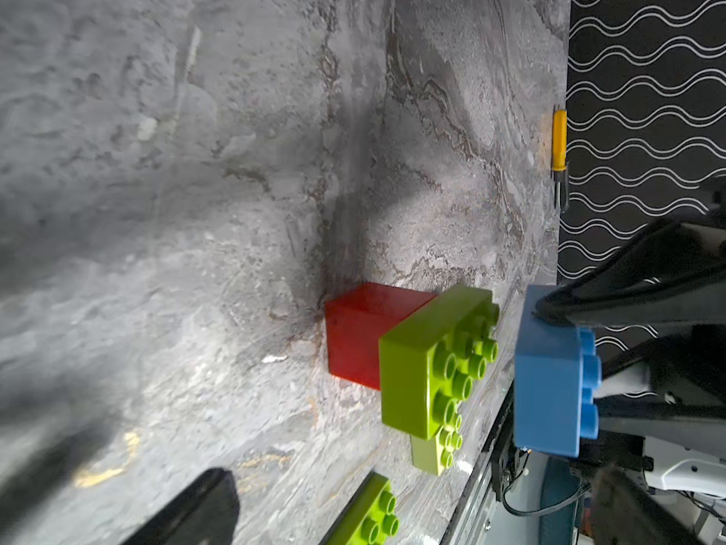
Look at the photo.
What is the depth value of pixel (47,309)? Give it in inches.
3.7 inches
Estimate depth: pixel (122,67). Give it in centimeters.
10.0 centimeters
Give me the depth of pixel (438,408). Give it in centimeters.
12.9 centimeters
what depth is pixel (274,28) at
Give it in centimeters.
13.2 centimeters
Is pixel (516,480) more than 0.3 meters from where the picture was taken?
yes
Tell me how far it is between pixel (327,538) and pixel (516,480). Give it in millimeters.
389 millimeters
